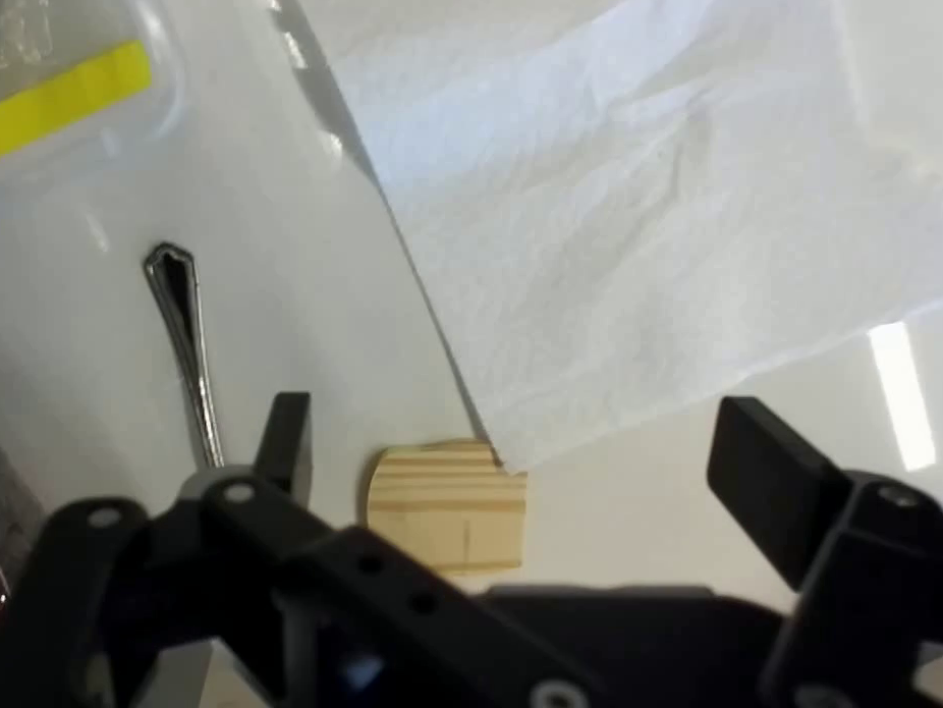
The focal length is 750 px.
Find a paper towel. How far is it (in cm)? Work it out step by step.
Pixel: (669, 225)
Edges: (401, 230), (843, 48)
Size in the image = √((843 − 401)² + (230 − 48)²) = 478 px
Actual size ≈ 17.6 cm
Depth = focal length × actual size / size in the image = 750 × 17.6 / 478 = 27.6 cm
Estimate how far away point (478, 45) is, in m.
0.272
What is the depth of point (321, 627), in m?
0.093
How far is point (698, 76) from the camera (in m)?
0.278
